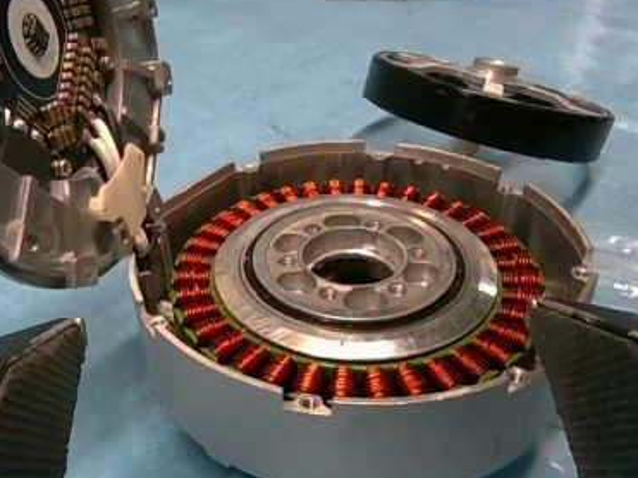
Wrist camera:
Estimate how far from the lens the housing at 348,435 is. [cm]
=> 10.8
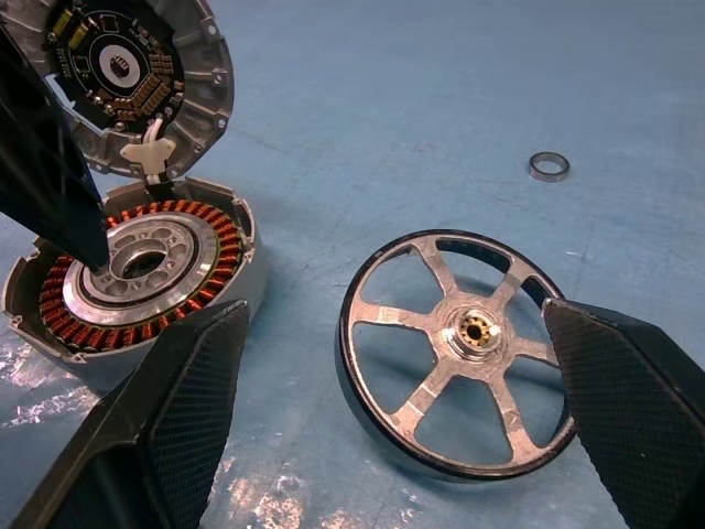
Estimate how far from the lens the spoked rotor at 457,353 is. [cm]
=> 14.6
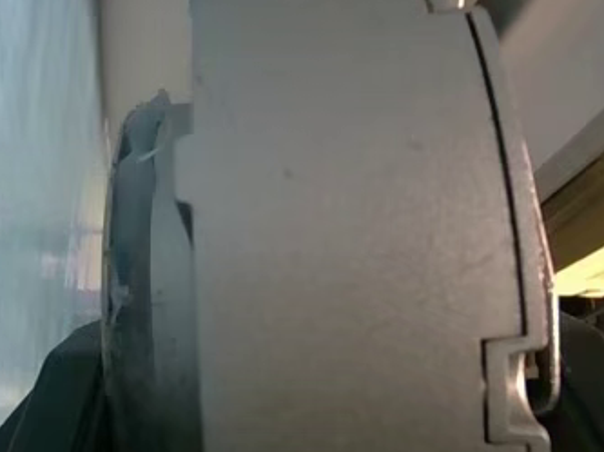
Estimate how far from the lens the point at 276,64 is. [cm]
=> 7.2
